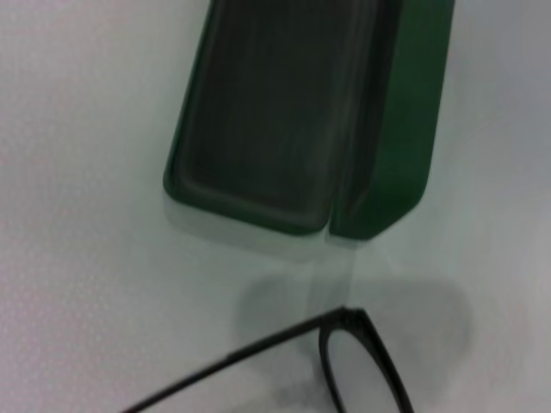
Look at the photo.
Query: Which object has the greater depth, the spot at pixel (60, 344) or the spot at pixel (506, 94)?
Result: the spot at pixel (506, 94)
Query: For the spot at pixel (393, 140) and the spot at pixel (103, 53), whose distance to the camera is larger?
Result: the spot at pixel (103, 53)
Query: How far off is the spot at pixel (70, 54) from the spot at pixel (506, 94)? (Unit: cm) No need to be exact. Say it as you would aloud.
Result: twenty-two centimetres
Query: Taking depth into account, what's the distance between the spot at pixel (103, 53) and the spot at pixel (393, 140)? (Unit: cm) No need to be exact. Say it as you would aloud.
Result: twelve centimetres
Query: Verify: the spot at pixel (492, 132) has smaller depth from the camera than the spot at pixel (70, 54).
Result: nope
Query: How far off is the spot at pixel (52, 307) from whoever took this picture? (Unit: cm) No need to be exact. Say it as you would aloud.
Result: nineteen centimetres
